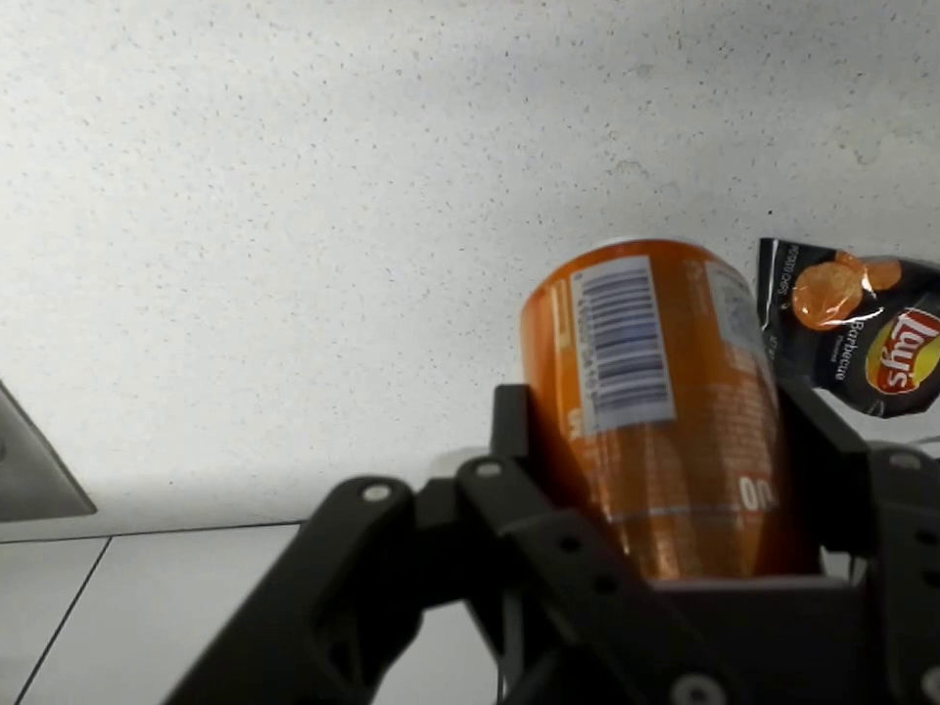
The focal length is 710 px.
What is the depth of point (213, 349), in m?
0.56
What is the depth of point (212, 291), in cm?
52.9
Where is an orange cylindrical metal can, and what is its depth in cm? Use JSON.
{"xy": [658, 427], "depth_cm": 13.2}
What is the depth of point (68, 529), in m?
0.72
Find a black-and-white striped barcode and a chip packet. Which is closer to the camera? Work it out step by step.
Black-and-white striped barcode: pixel (619, 341), depth ≈ 14.4 cm
Chip packet: pixel (880, 324), depth ≈ 47.5 cm
Compare the depths: 14.4 < 47.5
Answer: black-and-white striped barcode
